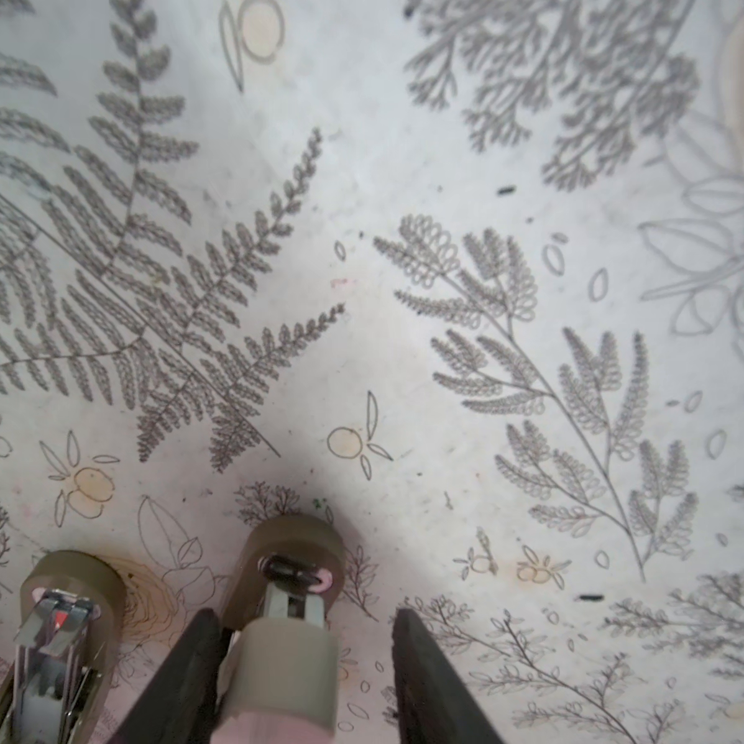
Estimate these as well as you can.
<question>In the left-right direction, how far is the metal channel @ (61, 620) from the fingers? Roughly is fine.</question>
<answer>Left by 7cm.</answer>
